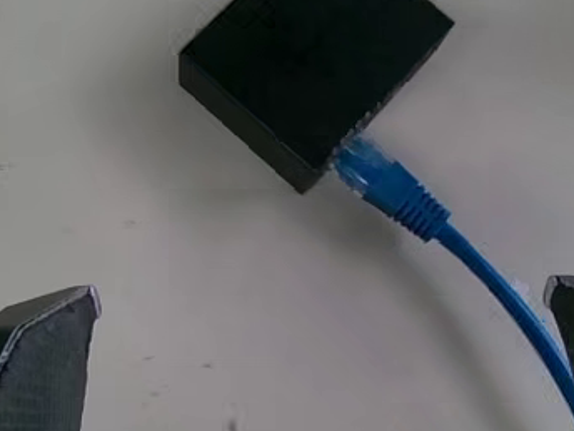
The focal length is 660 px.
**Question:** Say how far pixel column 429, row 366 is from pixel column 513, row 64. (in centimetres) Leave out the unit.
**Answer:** 9.2

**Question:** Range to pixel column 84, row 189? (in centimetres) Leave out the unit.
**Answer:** 16.9

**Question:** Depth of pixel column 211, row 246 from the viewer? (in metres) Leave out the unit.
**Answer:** 0.171

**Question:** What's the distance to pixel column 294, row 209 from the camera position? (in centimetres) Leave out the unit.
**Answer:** 17.7

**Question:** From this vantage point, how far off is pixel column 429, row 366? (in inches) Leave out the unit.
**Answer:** 6.7

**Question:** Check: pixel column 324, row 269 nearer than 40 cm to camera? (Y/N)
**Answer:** Y

